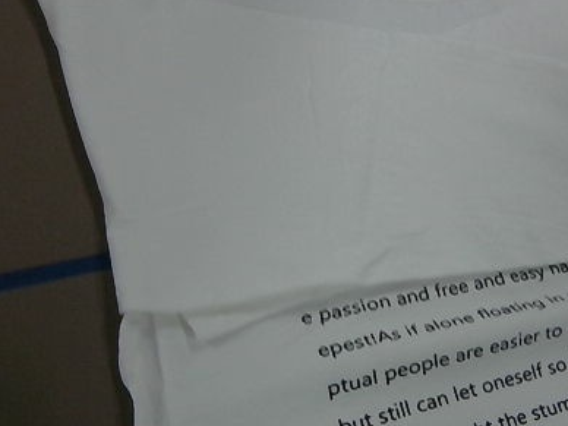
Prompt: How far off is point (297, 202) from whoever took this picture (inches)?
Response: ~16.2 in

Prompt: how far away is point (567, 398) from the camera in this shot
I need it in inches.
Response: ~15.1 in

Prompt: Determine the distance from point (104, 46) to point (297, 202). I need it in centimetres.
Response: ~15.5 cm

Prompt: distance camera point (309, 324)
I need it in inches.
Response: ~15.0 in

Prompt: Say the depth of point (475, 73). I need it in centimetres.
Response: ~47.0 cm

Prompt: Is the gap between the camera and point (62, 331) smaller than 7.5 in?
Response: no

